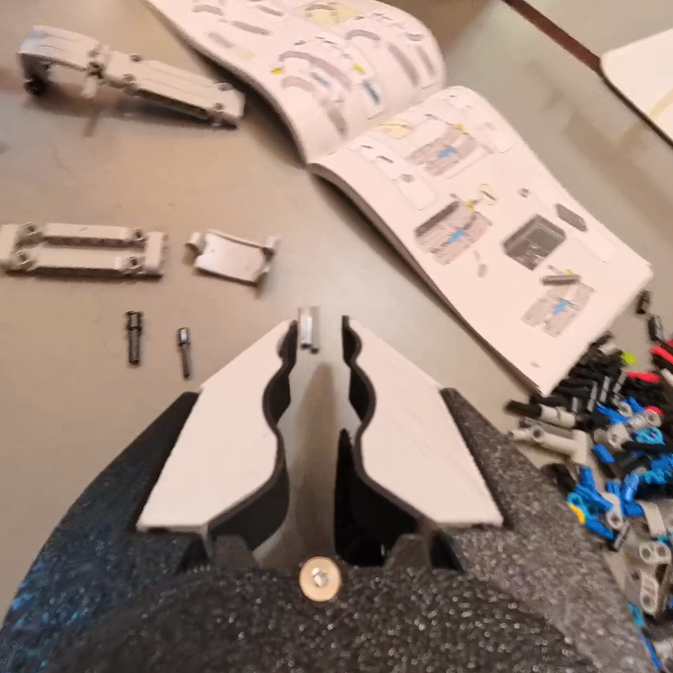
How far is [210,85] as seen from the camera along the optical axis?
216 millimetres

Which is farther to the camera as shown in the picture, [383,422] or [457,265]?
[457,265]

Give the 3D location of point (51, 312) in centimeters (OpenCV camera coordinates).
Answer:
(-13.3, -1.0, 15.8)

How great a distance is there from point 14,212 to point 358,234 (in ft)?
0.584

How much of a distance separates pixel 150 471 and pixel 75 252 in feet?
0.500

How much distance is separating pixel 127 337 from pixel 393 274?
0.459 ft

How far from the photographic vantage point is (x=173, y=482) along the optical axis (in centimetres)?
6.7

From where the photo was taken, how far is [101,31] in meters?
0.232

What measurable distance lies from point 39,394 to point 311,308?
127mm

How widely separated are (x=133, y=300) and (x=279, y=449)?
0.435 ft

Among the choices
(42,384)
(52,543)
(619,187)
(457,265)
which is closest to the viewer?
(52,543)

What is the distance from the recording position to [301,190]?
210mm

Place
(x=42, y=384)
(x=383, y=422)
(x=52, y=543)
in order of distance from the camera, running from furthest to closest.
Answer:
1. (x=42, y=384)
2. (x=383, y=422)
3. (x=52, y=543)

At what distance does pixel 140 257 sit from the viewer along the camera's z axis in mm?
173

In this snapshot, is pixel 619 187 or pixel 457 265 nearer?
pixel 457 265

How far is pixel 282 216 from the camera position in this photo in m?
0.201

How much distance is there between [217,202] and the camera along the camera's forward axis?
7.77 inches

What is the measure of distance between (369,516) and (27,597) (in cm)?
5.9

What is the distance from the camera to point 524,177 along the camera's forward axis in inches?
9.19

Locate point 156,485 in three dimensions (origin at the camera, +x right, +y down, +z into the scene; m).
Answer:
(-0.036, 0.030, 0.067)

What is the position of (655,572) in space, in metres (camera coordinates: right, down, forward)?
(0.146, 0.109, 0.157)

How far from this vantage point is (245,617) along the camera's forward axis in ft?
0.146

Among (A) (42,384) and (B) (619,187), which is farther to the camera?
(B) (619,187)
